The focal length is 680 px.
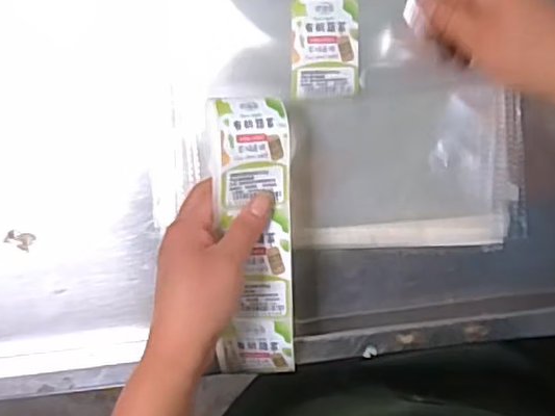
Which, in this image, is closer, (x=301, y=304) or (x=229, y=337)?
(x=229, y=337)

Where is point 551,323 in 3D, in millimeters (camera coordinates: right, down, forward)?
(203, 86, 511)

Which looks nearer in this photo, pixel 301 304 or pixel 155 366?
pixel 155 366

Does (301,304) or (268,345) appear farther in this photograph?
(301,304)

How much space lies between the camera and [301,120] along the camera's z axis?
21.19 inches

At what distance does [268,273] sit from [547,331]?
213 millimetres

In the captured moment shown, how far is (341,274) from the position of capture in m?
0.554

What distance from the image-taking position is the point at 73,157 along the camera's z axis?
543 millimetres

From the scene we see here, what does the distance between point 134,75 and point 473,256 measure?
0.301 m

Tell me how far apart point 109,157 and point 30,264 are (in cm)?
11.0

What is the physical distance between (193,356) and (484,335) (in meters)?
0.227

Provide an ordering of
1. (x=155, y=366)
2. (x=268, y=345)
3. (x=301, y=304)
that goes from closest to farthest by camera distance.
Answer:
(x=155, y=366), (x=268, y=345), (x=301, y=304)

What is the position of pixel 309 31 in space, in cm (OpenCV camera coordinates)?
(2.4, -13.4, 51.8)

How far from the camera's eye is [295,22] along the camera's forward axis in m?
0.516

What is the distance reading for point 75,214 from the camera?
21.74 inches

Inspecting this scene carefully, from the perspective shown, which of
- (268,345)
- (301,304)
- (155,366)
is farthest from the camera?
(301,304)

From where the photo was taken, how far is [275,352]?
1.665 ft

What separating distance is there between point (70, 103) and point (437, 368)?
372 millimetres

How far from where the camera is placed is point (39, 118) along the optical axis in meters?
0.535

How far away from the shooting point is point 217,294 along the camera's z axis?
1.454 feet

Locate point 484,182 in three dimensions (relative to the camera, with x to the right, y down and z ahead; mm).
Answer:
(160, -20, 529)

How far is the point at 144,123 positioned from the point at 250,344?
19.1 cm

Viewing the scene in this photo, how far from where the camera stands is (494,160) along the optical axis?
52.7cm
